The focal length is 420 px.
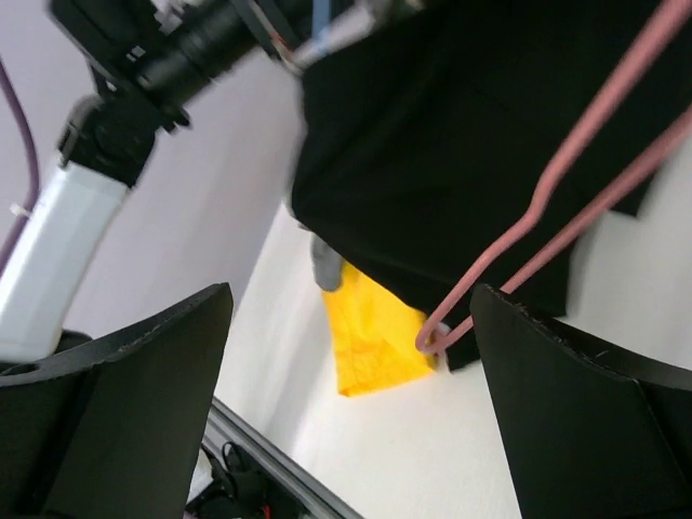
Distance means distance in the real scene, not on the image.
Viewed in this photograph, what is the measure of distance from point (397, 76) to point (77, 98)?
586 millimetres

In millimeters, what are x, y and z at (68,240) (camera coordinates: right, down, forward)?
(-243, -21, 332)

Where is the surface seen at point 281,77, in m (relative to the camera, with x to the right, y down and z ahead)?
(-0.163, -0.394, 0.845)

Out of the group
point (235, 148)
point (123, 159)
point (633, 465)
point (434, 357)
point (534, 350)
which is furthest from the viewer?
point (235, 148)

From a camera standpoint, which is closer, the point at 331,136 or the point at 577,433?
the point at 577,433

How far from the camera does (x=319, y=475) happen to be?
60.7 centimetres

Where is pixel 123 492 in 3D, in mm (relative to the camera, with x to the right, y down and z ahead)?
(-49, 47, 83)

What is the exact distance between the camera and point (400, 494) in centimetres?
52.2

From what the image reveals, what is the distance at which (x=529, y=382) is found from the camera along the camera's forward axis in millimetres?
105

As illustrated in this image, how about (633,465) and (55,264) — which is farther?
(55,264)

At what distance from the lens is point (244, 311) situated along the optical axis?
2.855 feet

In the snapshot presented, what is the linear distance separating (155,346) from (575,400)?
0.301 feet

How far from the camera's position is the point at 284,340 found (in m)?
0.761

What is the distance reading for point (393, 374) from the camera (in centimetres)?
56.8

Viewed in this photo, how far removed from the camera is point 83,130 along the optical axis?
0.321 meters

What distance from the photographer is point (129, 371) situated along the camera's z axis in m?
0.082

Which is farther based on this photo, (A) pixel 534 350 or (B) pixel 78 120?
(B) pixel 78 120

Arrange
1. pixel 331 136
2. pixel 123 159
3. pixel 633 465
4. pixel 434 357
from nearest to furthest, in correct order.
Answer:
pixel 633 465
pixel 331 136
pixel 123 159
pixel 434 357

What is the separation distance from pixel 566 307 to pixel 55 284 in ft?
1.589

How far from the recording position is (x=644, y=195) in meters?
0.429

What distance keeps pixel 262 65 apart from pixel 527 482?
87.5 cm

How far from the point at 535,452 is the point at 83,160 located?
1.235 ft

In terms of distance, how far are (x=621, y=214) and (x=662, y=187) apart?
0.045 m
